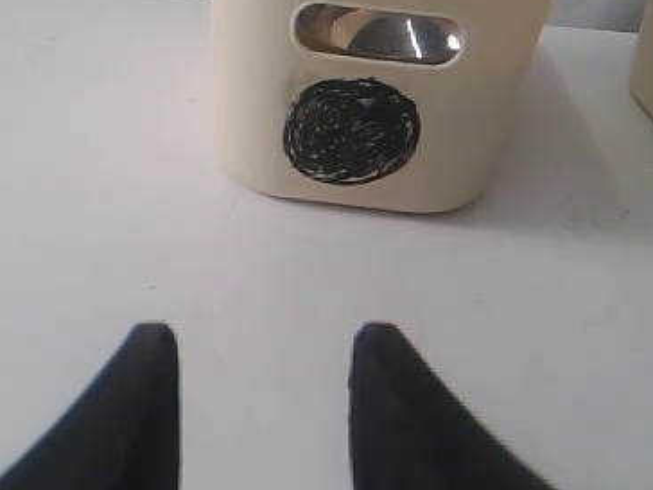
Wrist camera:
Comparing the surface at [648, 72] with the surface at [210, 363], the nearer to the camera is the surface at [210, 363].
Straight-line distance, the surface at [287, 4] to the surface at [210, 363]: 16.2 cm.
As the crow flies, the surface at [341, 392] to the surface at [176, 207] is 14.5 cm.
Looking through the camera, the surface at [164, 295] is about 40.1 cm away.
The surface at [287, 4] and the surface at [176, 207] differ in depth, and the closer of them is the surface at [287, 4].
As far as I can tell, the surface at [341, 392] is 37.0 cm from the camera.
Relative to the camera, the surface at [307, 15] sits at a depth of 40.0 cm.
